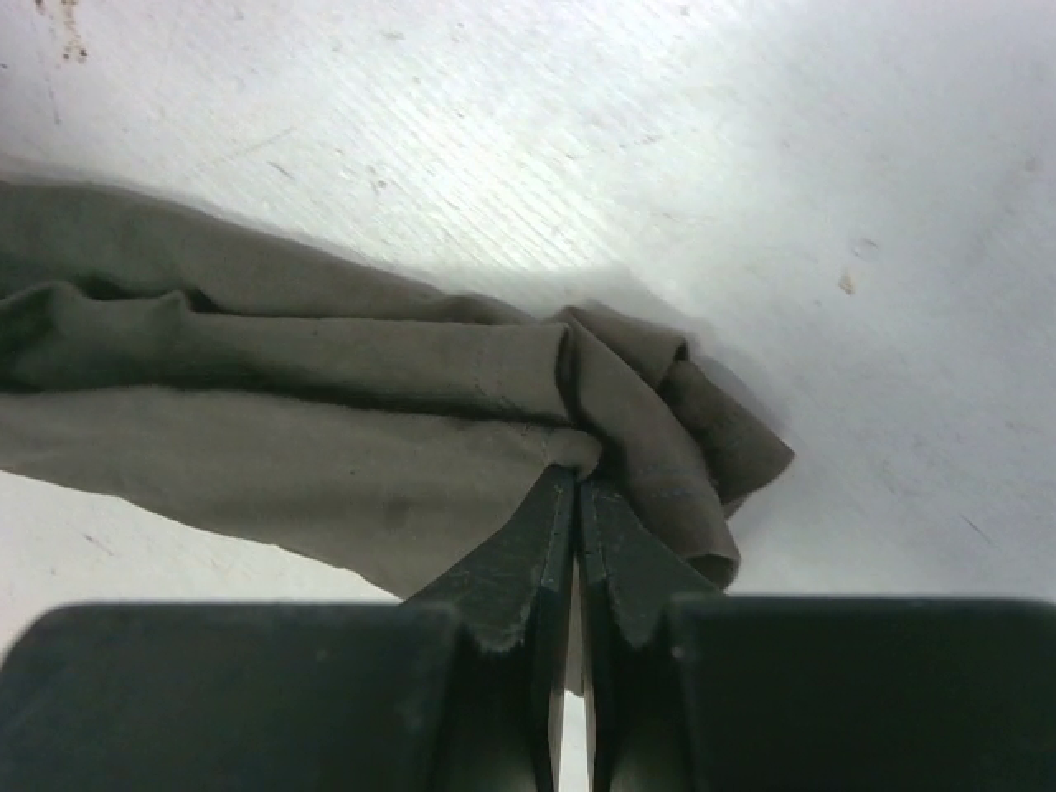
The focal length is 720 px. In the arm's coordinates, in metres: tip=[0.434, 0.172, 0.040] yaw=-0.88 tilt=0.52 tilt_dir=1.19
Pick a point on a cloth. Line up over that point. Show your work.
Cloth: at (183, 367)
Where the gripper would land: (602, 431)
Gap right in the image ~ -0.106 m
Gap up in the image ~ 0.010 m
Image right, in the arm's axes = (cos(yaw), sin(yaw)) = (cos(-0.88), sin(-0.88)) = (0.637, -0.771)
Image up, in the arm's axes = (-sin(yaw), cos(yaw)) = (0.771, 0.637)
Move = gap right * image right + gap up * image up = -0.106 * (0.637, -0.771) + 0.010 * (0.771, 0.637) = (-0.060, 0.088) m
Goal = tip + move = (0.434, 0.172) + (-0.060, 0.088) = (0.374, 0.260) m
Distance to move = sqrt((-0.060)**2 + 0.088**2) = 0.107 m
Already lined up (within 0.02 m)? 0.107 >= 0.02, so no
